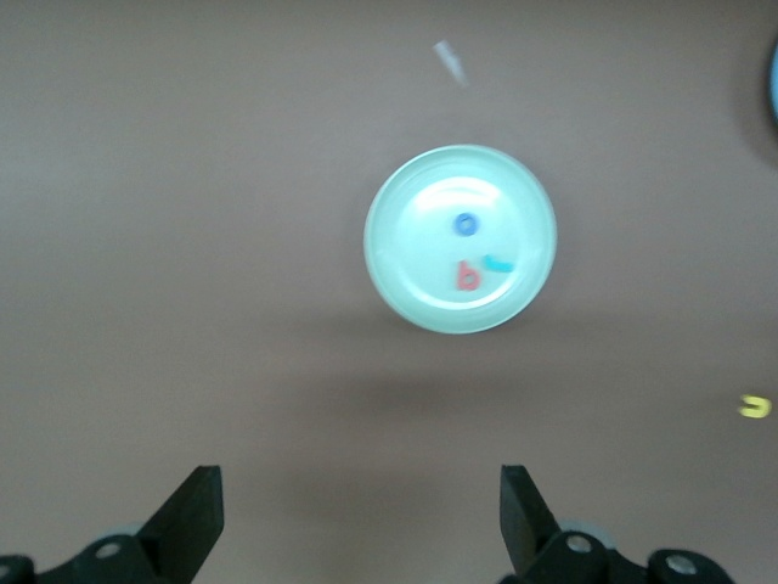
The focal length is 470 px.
Q: How far to the left or right of where the gripper is pointing is the green plate at pixel 460,228? I need it in meters.
A: Best guess: 0.082 m to the right.
Q: What's the along-axis gap between the gripper tips and the green plate at pixel 460,228? I need it in meters.
A: Approx. 0.356 m.
Q: Up-down offset from the TCP line to the green plate at pixel 460,228, per the wrist camera? I need it in meters.
A: Moving 0.106 m up aligns it.
